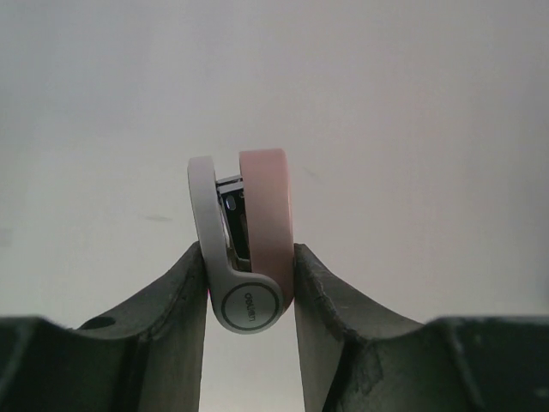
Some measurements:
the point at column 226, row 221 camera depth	4.9 inches
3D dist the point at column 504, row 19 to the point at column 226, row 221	19.0 inches
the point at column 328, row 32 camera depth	13.6 inches
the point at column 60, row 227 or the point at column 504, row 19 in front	the point at column 60, row 227
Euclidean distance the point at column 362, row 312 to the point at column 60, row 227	9.2 inches
